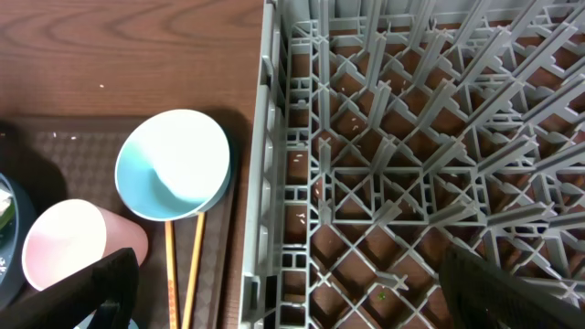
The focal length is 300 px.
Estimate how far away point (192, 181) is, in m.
0.340
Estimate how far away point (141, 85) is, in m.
0.402
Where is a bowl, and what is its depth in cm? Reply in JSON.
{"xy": [171, 174], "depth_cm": 34.2}
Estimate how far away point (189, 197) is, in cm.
33.3
